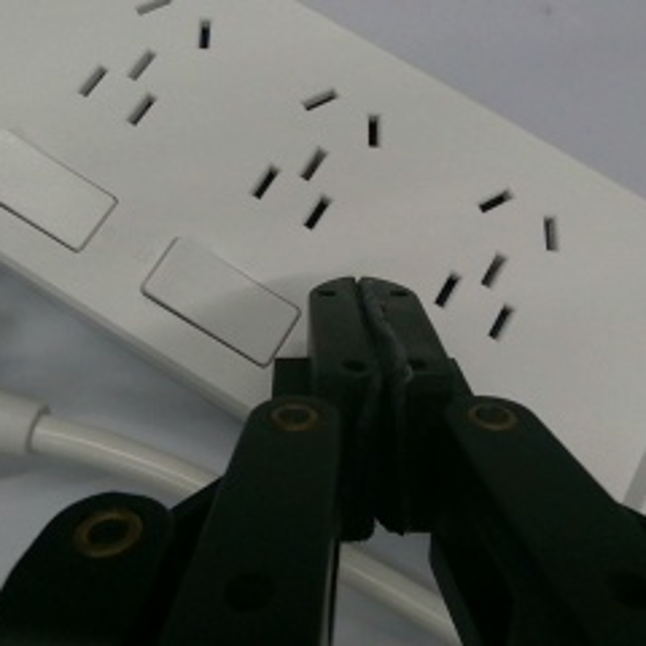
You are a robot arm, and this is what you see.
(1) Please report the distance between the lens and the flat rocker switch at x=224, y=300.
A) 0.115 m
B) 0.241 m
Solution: A)
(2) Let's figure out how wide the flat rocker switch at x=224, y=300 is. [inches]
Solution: 0.5 in.
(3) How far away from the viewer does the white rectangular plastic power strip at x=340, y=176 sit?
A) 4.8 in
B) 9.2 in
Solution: A)
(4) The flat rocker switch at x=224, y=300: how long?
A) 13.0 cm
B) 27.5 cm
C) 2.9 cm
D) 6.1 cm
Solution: C)
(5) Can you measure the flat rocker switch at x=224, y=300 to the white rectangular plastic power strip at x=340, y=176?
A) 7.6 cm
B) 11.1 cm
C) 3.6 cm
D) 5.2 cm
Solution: C)
